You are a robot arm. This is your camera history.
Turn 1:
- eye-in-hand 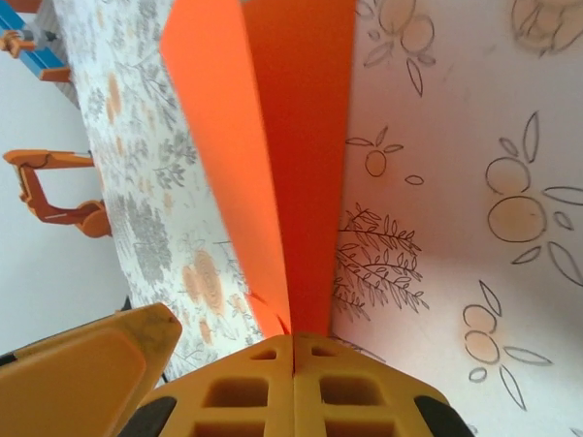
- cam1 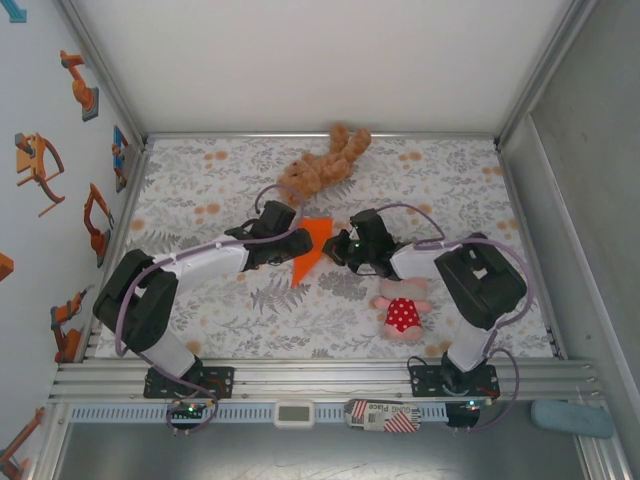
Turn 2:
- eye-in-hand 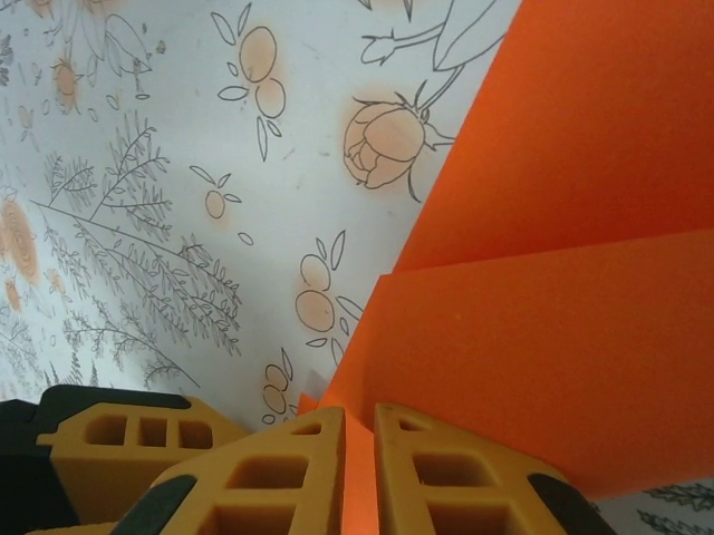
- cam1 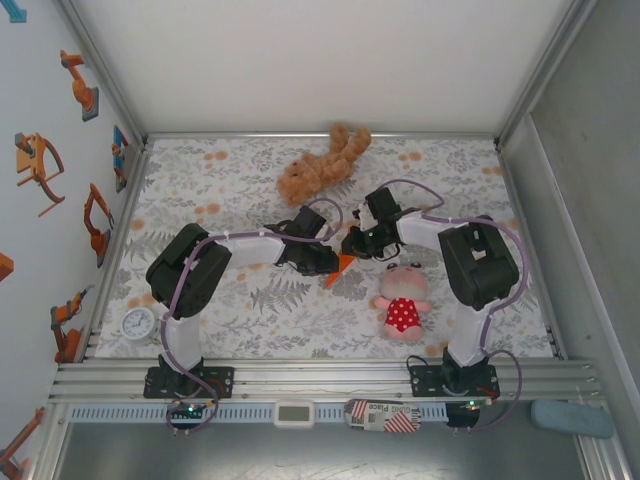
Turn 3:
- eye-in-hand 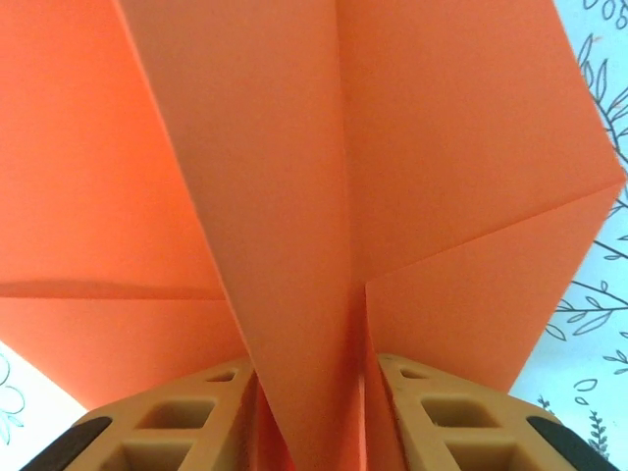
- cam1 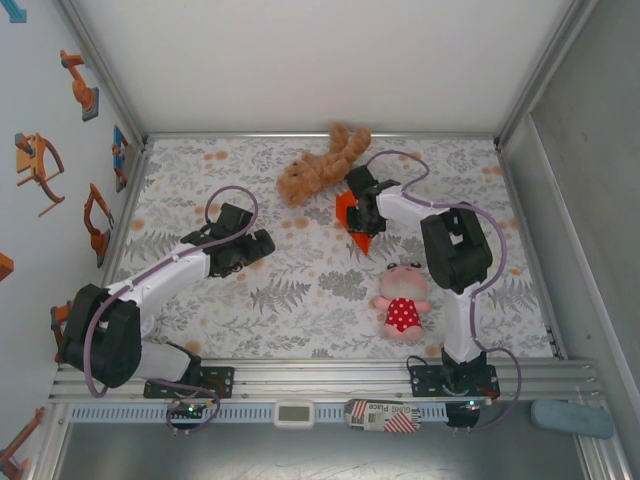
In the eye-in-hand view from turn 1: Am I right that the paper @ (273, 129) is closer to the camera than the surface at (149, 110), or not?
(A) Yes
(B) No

(A)

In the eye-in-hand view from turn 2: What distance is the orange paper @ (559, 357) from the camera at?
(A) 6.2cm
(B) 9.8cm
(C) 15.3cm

(A)

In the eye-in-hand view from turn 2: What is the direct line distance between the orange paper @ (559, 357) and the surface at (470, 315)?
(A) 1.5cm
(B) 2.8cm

(A)

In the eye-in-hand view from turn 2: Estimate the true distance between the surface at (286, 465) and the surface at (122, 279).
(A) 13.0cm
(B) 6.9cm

(A)

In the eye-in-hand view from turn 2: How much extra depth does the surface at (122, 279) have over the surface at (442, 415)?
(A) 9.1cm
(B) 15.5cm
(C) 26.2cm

(A)

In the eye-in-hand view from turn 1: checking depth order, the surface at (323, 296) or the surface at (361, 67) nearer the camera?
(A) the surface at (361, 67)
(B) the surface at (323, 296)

(A)

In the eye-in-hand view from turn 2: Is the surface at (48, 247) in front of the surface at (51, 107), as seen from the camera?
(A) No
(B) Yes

(A)

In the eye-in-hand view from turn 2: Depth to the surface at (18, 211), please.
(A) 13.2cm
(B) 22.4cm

(B)

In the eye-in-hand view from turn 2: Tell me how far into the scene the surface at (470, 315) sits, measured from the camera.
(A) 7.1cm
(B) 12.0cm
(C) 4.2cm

(A)

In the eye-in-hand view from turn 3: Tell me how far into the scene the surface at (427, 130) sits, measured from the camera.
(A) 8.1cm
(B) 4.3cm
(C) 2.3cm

(A)

